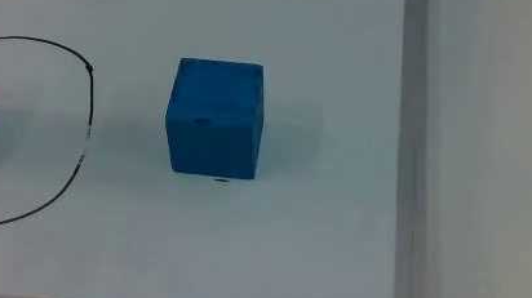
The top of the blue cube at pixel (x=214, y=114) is 5.4 cm above the table.
